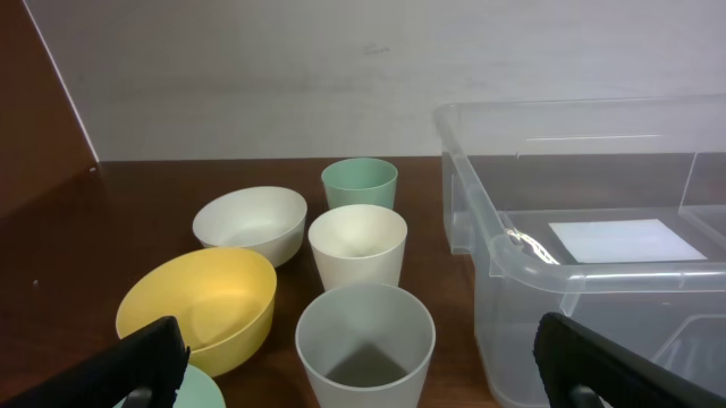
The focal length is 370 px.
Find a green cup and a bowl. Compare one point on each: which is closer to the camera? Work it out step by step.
Green cup: pixel (359, 179), depth ≈ 41.0 cm
Bowl: pixel (210, 288), depth ≈ 34.2 cm
Comparison: 34.2 < 41.0
Closer to the camera: bowl
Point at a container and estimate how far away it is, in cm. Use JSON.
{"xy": [585, 186], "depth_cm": 42.6}
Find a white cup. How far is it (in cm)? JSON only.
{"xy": [356, 234], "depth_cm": 33.1}
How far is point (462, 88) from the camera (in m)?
0.570
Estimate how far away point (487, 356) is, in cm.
26.5
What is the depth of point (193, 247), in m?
0.429
